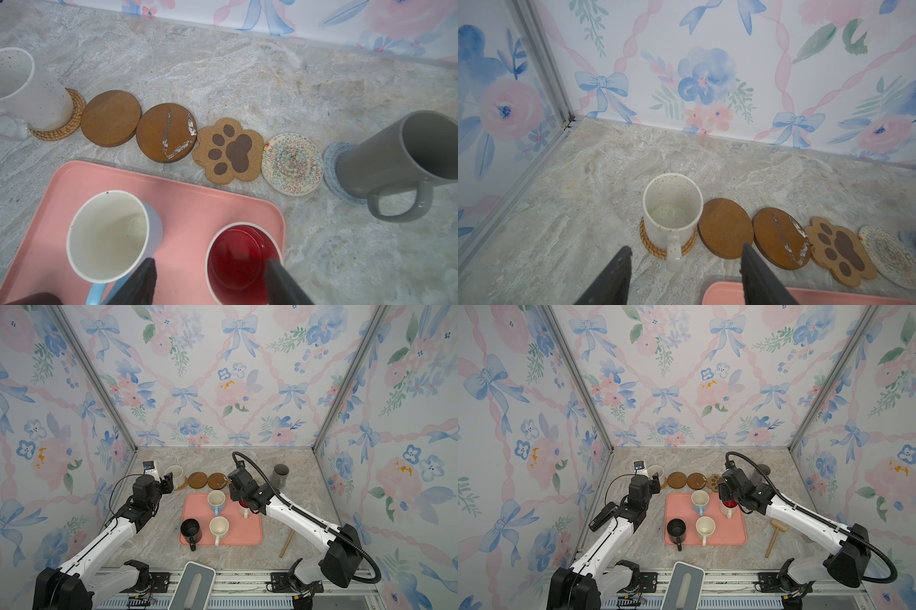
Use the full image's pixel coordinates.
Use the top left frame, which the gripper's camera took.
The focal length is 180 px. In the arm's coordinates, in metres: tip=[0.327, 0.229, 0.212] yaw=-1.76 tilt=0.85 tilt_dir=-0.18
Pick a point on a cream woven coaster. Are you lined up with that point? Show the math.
Cream woven coaster: pixel (291, 163)
Spot straight below the gripper: (213, 252)
Gap right in the image ≈ 0.135 m
Gap up in the image ≈ 0.135 m
Image right, in the arm's axes = (cos(yaw), sin(yaw)) = (cos(-1.76), sin(-1.76)) = (-0.188, -0.982)
Image up, in the arm's axes = (-sin(yaw), cos(yaw)) = (0.982, -0.188)
Move = gap right × image right + gap up × image up = 0.135 × (-0.188, -0.982) + 0.135 × (0.982, -0.188) = (0.107, -0.158) m
New position = tip + move = (0.327, 0.229) + (0.107, -0.158) = (0.434, 0.071) m
Distance to move = √(0.107² + (-0.158)²) = 0.191 m
Lined up (within 0.02 m)? 0.191 ≥ 0.02, so no
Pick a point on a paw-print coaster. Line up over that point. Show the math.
Paw-print coaster: pixel (229, 151)
Spot straight below the gripper: (213, 252)
Gap right in the image ≈ 0.026 m
Gap up in the image ≈ 0.156 m
Image right, in the arm's axes = (cos(yaw), sin(yaw)) = (cos(-1.76), sin(-1.76)) = (-0.188, -0.982)
Image up, in the arm's axes = (-sin(yaw), cos(yaw)) = (0.982, -0.188)
Move = gap right × image right + gap up × image up = 0.026 × (-0.188, -0.982) + 0.156 × (0.982, -0.188) = (0.148, -0.055) m
New position = tip + move = (0.327, 0.229) + (0.148, -0.055) = (0.475, 0.174) m
Distance to move = √(0.148² + (-0.055)²) = 0.158 m
Already lined up (within 0.02 m)? 0.158 ≥ 0.02, so no
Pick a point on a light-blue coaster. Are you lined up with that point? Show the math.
Light-blue coaster: pixel (333, 159)
Spot straight below the gripper: (213, 252)
Gap right in the image ≈ 0.212 m
Gap up in the image ≈ 0.143 m
Image right, in the arm's axes = (cos(yaw), sin(yaw)) = (cos(-1.76), sin(-1.76)) = (-0.188, -0.982)
Image up, in the arm's axes = (-sin(yaw), cos(yaw)) = (0.982, -0.188)
Move = gap right × image right + gap up × image up = 0.212 × (-0.188, -0.982) + 0.143 × (0.982, -0.188) = (0.101, -0.235) m
New position = tip + move = (0.327, 0.229) + (0.101, -0.235) = (0.428, -0.006) m
Distance to move = √(0.101² + (-0.235)²) = 0.256 m
Lined up (within 0.02 m)? 0.256 ≥ 0.02, so no
